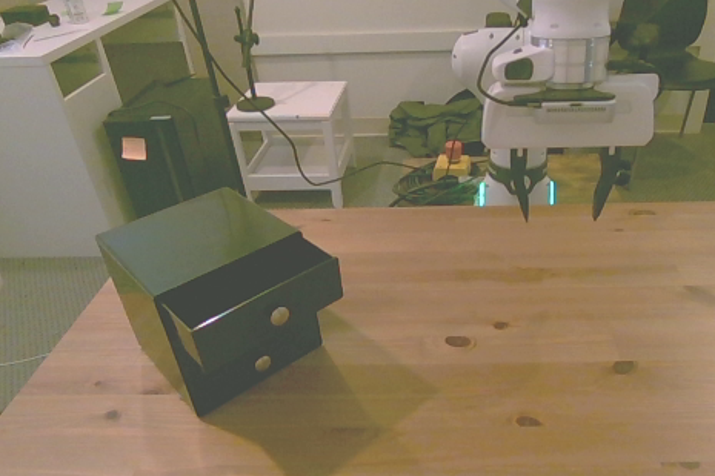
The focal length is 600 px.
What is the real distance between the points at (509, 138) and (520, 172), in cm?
4.7
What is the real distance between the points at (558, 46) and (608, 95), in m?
0.086
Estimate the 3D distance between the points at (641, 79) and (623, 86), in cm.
2.5
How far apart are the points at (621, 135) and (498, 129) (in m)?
0.142
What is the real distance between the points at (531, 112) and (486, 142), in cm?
6.1
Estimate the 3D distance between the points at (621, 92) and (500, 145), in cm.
14.6
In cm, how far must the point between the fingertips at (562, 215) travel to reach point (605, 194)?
6.0
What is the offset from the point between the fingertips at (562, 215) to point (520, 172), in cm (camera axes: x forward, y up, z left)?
-3.3, 5.0, 5.8
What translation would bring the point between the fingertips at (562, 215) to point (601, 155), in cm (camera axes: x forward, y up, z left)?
-5.0, 6.8, -3.6
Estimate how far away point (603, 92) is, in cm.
66.8
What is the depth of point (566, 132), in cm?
69.1
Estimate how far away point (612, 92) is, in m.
0.667
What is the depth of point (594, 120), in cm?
68.3
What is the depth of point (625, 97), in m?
0.669
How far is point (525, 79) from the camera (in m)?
0.653
